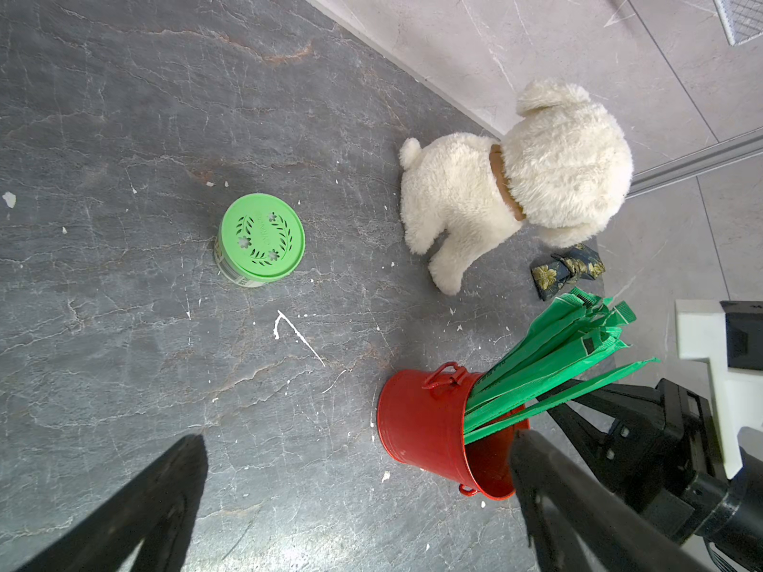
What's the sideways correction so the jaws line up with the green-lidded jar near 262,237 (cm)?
The arm's lateral step to align the jaws with the green-lidded jar near 262,237 is 7.7 centimetres left.
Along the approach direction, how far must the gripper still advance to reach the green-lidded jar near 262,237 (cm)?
Looking down the gripper's axis, the fingertips are behind the green-lidded jar near 262,237 by 17.7 centimetres.
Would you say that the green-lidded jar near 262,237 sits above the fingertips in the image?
Yes.
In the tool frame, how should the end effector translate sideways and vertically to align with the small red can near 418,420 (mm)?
The sideways and vertical offset from the gripper's axis to the small red can near 418,420 is 53 millimetres right and 151 millimetres down.
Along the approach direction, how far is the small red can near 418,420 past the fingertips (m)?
In the gripper's forward direction, the gap from the tips to the small red can near 418,420 measures 0.138 metres.
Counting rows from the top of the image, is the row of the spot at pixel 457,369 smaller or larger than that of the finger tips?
The row number is smaller for the spot at pixel 457,369.
